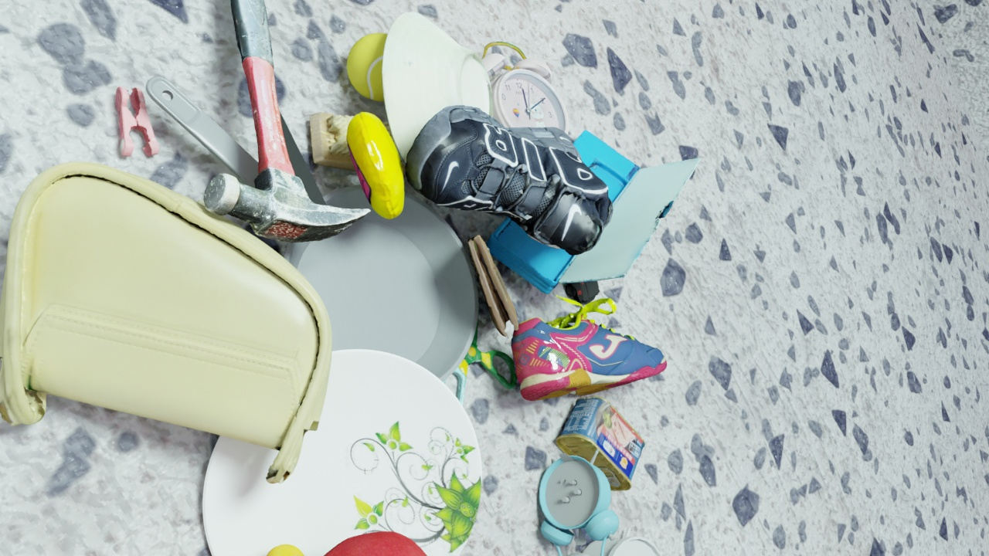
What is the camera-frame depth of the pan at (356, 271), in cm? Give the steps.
Edge pixels: (147, 92), (463, 247)
Real span parallel to the image plane ≈ 31.3 cm
Apparent span = √((463 - 147)² + (247 - 92)²) = 352 px
Focal length ≈ 710 px
Distance from the camera = focal length × real span / apparent span = 710 × 31.3 / 352 = 63.1 cm
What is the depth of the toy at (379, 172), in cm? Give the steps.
Edge pixels: (357, 113), (397, 216)
Real span parallel to the image plane ≈ 9.6 cm
Apparent span = √((397 - 357)² + (216 - 113)²) = 110 px
Distance from the camera = focal length × real span / apparent span = 710 × 9.6 / 110 = 62.0 cm
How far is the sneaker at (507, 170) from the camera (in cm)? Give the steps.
Edge pixels: (415, 139), (612, 212)
Real span parallel to the image plane ≈ 20.0 cm
Apparent span = √((612 - 415)² + (212 - 139)²) = 210 px
Distance from the camera = focal length × real span / apparent span = 710 × 20.0 / 210 = 67.6 cm
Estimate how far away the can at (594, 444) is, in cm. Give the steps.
Edge pixels: (567, 414), (636, 467)
Real span parallel to the image plane ≈ 9.7 cm
Apparent span = √((636 - 567)² + (467 - 414)²) = 87 px
Distance from the camera = focal length × real span / apparent span = 710 × 9.7 / 87 = 79.2 cm
